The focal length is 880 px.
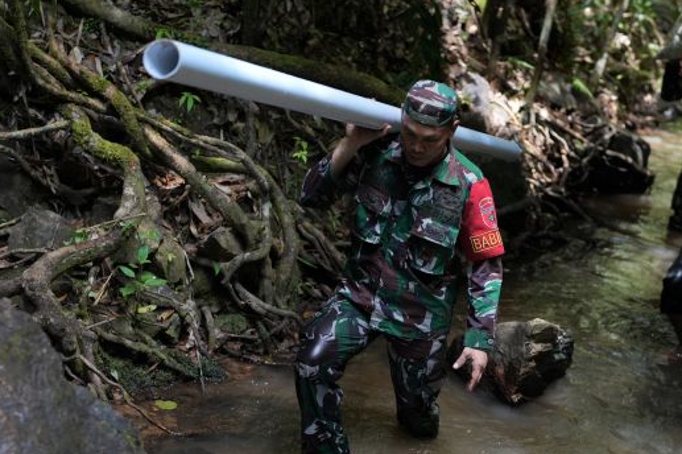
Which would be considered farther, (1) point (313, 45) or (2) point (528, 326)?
(1) point (313, 45)

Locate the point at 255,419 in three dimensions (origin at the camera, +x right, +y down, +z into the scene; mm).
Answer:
(-420, 943, 4326)

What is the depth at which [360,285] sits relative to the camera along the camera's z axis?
13.1ft

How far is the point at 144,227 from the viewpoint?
4787mm

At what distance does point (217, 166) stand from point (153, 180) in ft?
1.30

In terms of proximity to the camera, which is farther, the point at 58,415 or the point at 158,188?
the point at 158,188

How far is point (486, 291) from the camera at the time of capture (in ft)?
12.7

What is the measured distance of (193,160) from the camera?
216 inches

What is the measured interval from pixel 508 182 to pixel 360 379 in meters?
2.91

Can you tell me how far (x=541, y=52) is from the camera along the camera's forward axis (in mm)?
8350

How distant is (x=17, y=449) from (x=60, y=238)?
212 cm

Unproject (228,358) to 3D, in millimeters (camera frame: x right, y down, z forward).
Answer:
(-616, 724, 4879)

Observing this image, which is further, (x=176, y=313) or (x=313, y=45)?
(x=313, y=45)

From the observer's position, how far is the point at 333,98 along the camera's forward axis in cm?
353

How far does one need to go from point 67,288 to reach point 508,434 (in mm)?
2371

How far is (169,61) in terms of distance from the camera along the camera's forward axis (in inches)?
121

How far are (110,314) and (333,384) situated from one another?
4.63ft

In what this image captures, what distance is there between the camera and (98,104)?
5138mm

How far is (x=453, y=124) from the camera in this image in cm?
367

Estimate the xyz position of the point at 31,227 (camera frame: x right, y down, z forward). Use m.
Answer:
(-1.57, 0.01, 4.61)

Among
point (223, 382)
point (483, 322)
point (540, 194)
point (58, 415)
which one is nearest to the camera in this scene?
point (58, 415)

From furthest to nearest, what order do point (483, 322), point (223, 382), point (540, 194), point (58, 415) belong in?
1. point (540, 194)
2. point (223, 382)
3. point (483, 322)
4. point (58, 415)

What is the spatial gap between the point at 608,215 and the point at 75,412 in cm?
655
